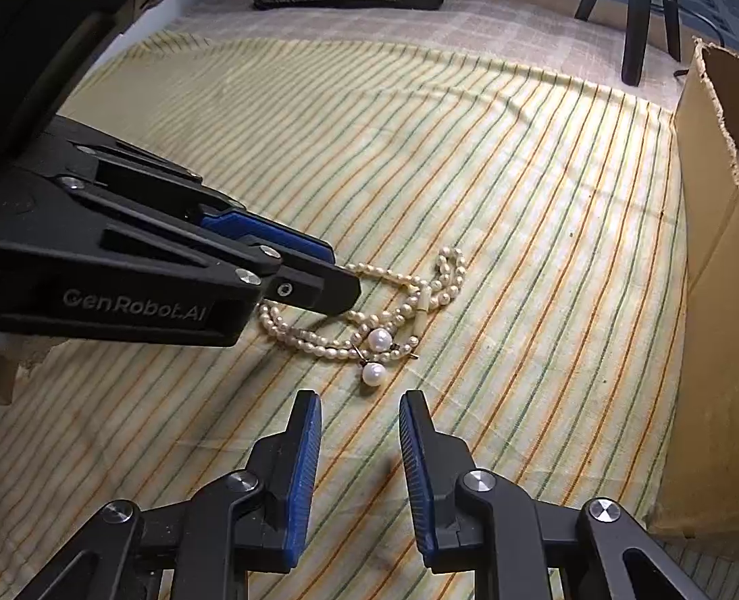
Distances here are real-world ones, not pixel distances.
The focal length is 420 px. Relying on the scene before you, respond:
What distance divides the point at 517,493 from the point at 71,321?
0.094 metres

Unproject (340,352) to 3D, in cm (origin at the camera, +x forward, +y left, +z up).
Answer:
(15.3, 1.1, -1.9)

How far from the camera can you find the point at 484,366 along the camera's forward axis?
143mm

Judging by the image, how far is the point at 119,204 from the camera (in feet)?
0.275

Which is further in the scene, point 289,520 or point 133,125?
point 133,125

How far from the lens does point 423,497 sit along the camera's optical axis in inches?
3.08

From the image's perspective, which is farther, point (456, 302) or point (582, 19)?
point (582, 19)

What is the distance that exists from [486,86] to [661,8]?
18.54 inches

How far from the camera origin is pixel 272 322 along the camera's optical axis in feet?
0.537

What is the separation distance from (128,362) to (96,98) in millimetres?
329

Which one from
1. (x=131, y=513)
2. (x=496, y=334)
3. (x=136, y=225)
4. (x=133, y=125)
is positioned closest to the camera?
(x=131, y=513)

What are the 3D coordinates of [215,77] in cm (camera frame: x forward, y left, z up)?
(29.0, 12.6, 18.3)

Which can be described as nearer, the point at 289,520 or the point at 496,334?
the point at 289,520

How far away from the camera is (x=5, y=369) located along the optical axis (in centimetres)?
8.8

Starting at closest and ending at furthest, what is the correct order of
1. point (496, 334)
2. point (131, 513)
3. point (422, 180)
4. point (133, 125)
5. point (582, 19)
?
point (131, 513) → point (496, 334) → point (422, 180) → point (133, 125) → point (582, 19)

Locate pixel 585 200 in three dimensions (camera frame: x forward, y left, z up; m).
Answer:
(0.176, -0.104, 0.048)

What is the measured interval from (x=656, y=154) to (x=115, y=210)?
25.4 centimetres

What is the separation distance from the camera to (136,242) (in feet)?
0.250

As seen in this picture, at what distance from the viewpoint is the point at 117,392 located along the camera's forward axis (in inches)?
6.27

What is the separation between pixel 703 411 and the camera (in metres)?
0.096

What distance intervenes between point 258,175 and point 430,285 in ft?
0.386

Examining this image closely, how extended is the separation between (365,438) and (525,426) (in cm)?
5.5

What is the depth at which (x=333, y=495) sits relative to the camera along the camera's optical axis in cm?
12.8
